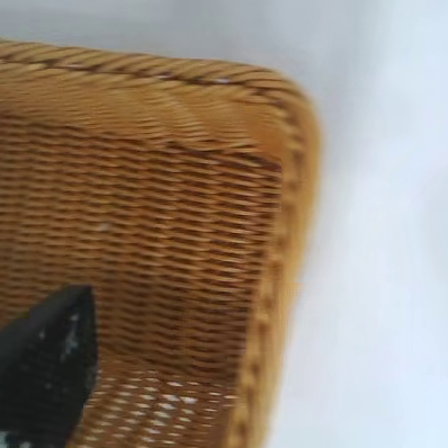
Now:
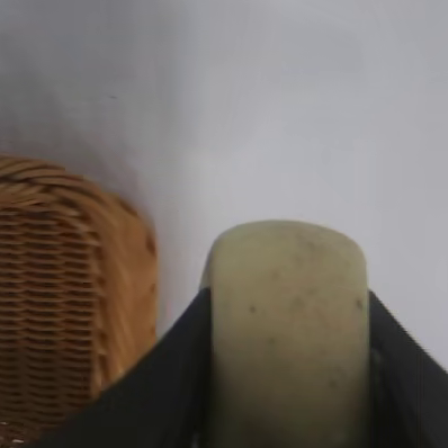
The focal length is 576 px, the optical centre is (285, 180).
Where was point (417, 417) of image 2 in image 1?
on the gripper
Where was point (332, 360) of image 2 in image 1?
moved
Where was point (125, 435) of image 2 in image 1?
on the gripper
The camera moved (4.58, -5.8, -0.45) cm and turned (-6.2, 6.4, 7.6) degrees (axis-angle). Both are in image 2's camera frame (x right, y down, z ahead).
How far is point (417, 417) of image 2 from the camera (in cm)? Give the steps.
In image 1: it moves with the camera, so can't triangulate
Depth by eye ≈ 7.7 cm
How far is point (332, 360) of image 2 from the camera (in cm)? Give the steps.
In image 1: it moved, so can't triangulate
Depth by eye ≈ 9.5 cm
